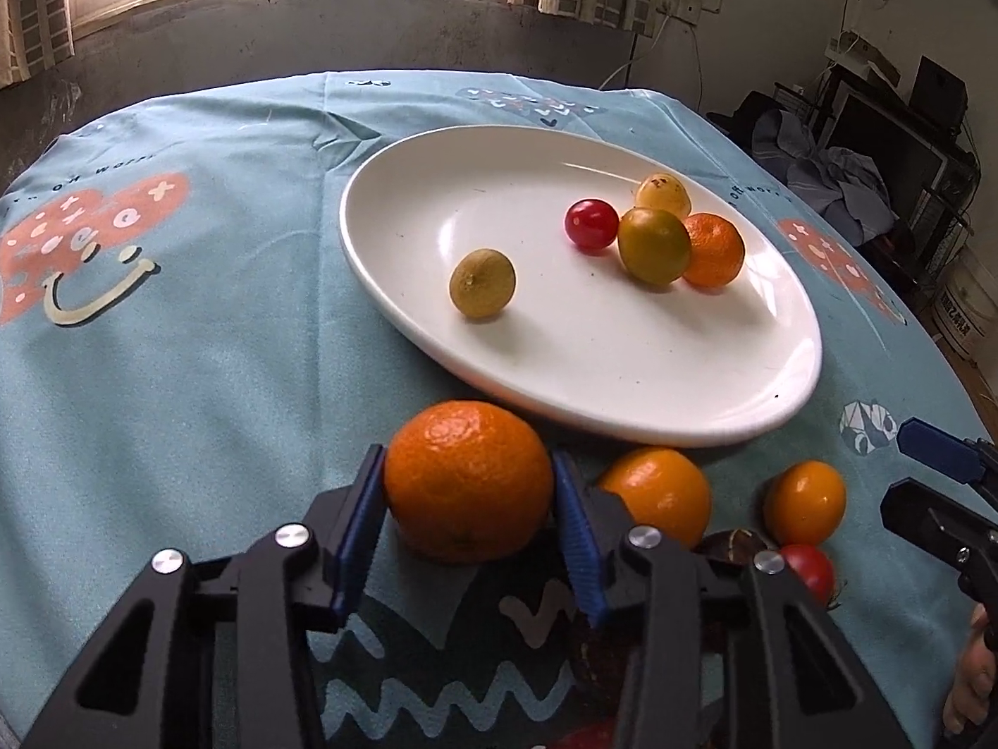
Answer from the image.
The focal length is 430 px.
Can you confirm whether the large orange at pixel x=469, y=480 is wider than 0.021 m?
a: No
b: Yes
b
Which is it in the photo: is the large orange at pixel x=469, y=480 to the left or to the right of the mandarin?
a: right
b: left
b
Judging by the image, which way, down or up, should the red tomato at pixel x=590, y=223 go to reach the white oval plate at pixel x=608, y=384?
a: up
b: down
b
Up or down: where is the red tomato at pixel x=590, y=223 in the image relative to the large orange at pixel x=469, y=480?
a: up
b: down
a
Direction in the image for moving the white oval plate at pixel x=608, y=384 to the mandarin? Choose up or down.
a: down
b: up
b
